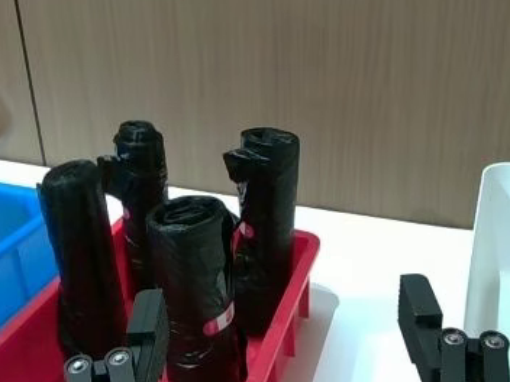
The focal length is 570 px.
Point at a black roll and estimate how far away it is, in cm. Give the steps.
Location: (264, 164)
Edges: (262, 128), (262, 333)
Span in the image = 333 - 128 = 205 px
True span ≈ 16.4 cm
Depth = focal length × true span / span in the image = 570 × 16.4 / 205 = 45.6 cm
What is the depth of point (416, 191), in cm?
61.8
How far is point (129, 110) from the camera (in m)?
0.69
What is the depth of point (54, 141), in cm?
74.4
